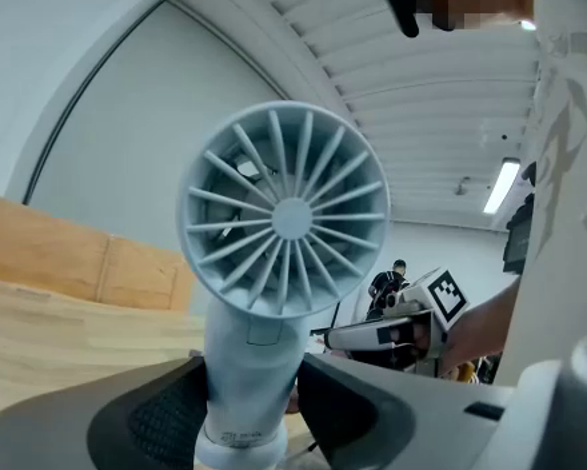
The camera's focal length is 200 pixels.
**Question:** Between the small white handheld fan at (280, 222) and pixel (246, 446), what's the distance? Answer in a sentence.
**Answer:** Between the small white handheld fan at (280, 222) and pixel (246, 446), the distance is 12.7 cm.

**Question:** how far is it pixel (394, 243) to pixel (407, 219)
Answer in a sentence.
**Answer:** Between pixel (394, 243) and pixel (407, 219), the distance is 54.3 cm.

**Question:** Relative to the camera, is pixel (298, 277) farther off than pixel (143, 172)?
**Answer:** No

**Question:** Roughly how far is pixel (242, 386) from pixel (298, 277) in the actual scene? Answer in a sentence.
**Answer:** Between pixel (242, 386) and pixel (298, 277), the distance is 5.4 cm.

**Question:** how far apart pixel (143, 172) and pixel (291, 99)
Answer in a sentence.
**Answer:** The distance of pixel (143, 172) from pixel (291, 99) is about 154.1 cm.

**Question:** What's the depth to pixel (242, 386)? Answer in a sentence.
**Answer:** The depth of pixel (242, 386) is 6.9 cm.

